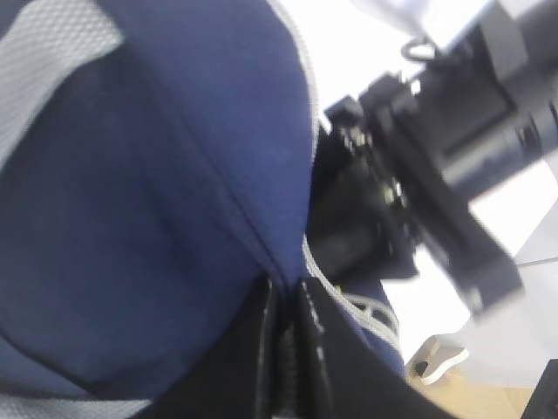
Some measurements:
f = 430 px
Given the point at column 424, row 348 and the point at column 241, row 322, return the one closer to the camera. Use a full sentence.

Looking at the point at column 424, row 348 and the point at column 241, row 322, the camera sits closer to the point at column 241, row 322.

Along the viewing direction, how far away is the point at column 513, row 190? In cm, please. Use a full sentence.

From the viewpoint of this photo, the point at column 513, row 190 is 63.6 centimetres away.

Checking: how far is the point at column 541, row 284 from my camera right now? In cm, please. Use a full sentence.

The distance from the camera to the point at column 541, row 284 comes out to 105.4 centimetres.

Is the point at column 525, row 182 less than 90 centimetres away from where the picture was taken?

yep

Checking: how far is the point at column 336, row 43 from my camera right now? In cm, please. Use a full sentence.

The point at column 336, row 43 appears at a camera distance of 52.2 centimetres.

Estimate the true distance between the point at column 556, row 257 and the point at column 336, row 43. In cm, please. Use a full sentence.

The 3D distance between the point at column 556, row 257 and the point at column 336, row 43 comes to 79.7 centimetres.

